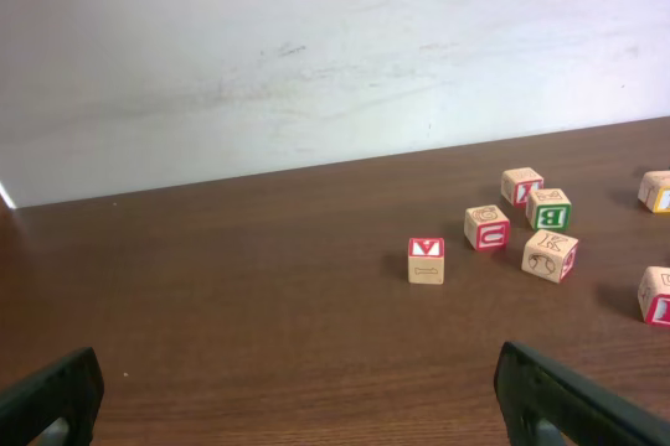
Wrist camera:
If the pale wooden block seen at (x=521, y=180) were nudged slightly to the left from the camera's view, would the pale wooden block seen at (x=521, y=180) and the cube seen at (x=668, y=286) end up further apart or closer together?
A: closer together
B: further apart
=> B
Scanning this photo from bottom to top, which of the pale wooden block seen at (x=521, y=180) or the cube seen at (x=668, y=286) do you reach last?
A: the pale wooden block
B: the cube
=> A
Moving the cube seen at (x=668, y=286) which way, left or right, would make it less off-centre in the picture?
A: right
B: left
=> B
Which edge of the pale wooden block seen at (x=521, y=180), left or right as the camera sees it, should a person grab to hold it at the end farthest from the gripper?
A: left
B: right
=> B
